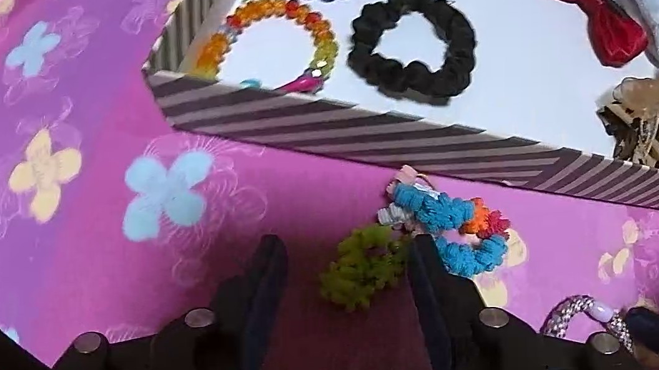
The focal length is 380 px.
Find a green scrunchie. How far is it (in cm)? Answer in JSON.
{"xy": [361, 267], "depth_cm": 12.5}
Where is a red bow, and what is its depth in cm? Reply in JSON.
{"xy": [586, 2], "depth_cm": 21.9}
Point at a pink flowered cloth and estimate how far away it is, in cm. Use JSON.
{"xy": [35, 39], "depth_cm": 16.2}
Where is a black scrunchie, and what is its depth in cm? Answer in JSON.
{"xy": [411, 46], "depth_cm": 18.2}
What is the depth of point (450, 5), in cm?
18.1
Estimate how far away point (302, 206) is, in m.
0.139
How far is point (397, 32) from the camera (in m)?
0.186
